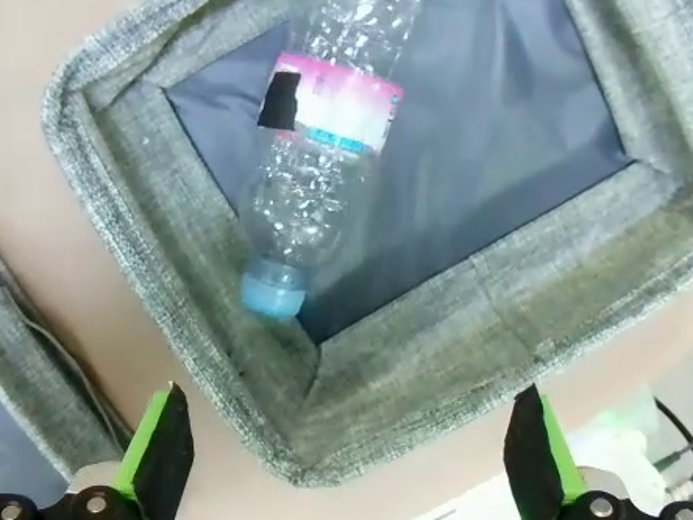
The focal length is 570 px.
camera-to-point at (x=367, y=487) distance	355 millimeters
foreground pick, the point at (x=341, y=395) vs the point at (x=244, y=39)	the point at (x=244, y=39)
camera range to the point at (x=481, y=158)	295 millimeters
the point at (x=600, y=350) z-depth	349 millimeters
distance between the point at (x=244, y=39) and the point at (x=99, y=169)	96 millimeters
